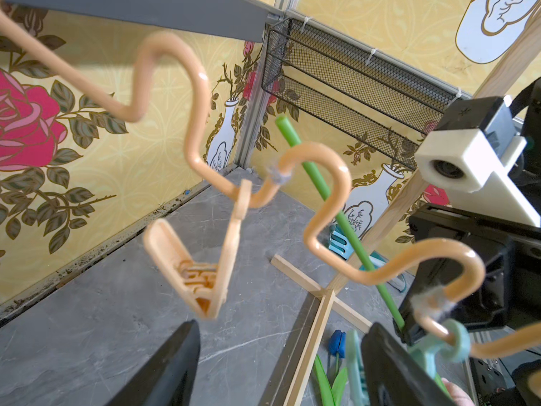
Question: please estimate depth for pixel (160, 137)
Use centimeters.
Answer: Roughly 46.4 centimeters

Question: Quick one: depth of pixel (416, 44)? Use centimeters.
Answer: Roughly 52.0 centimeters

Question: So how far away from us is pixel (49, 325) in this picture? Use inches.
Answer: Roughly 13.2 inches

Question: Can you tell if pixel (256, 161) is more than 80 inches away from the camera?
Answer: No

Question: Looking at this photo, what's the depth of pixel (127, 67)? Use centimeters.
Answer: Roughly 34.1 centimeters

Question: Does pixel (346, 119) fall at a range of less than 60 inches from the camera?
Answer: Yes

